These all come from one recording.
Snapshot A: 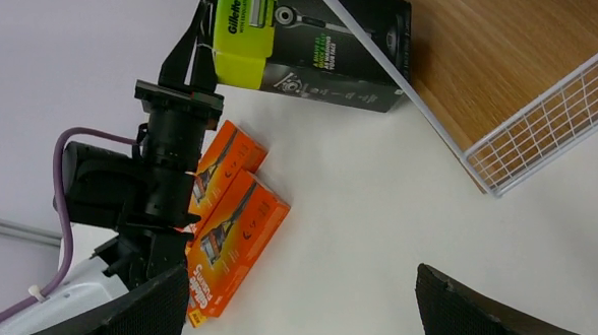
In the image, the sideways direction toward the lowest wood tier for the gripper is right.
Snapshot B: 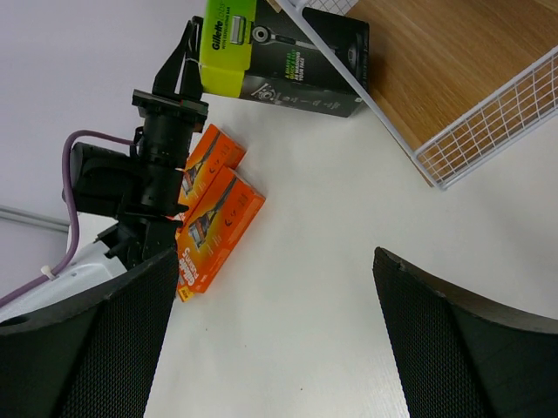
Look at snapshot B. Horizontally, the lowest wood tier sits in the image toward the right.
